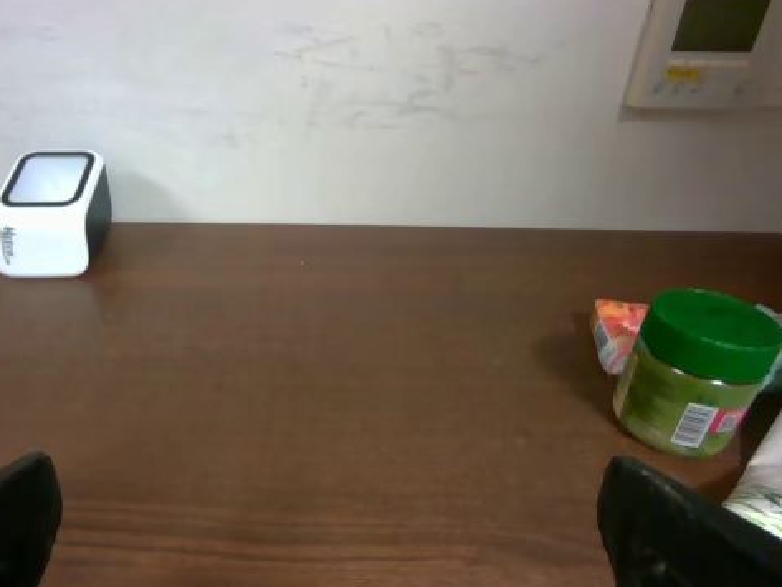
Q: Am I, at my fingertips, closer than 20 cm to the green-lidded jar? Write 1 for yes and 0 for no.
A: 0
